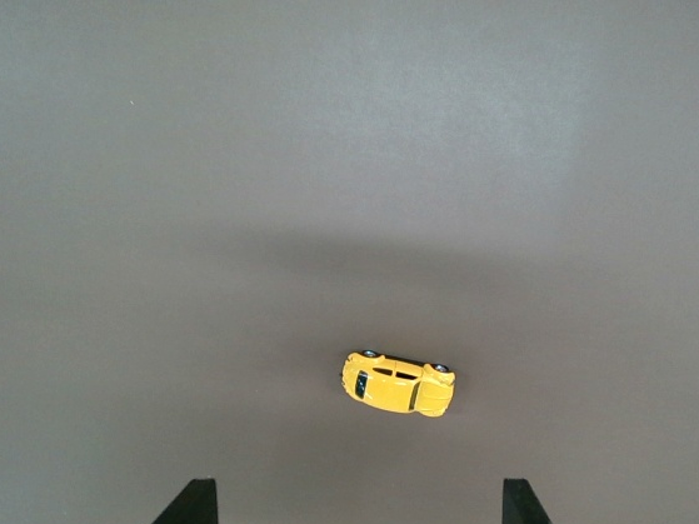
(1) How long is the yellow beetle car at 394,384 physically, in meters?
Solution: around 0.104m
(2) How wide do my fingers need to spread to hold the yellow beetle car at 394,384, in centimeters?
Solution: around 4.8cm
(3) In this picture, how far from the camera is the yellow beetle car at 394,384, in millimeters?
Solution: around 433mm
